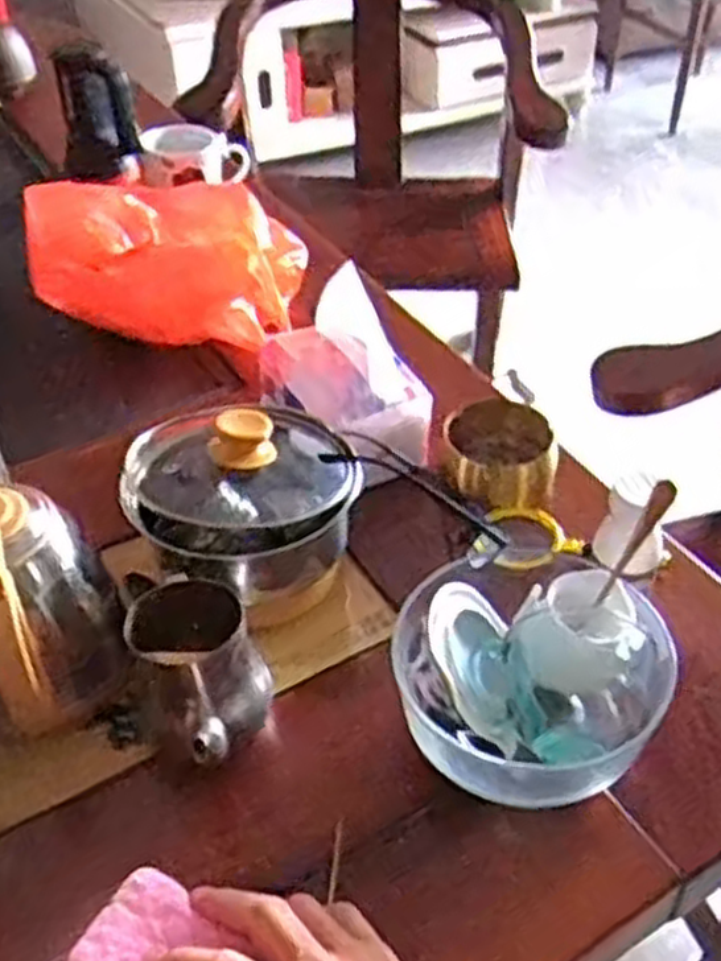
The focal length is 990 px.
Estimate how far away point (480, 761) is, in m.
0.598
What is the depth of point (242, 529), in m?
0.645
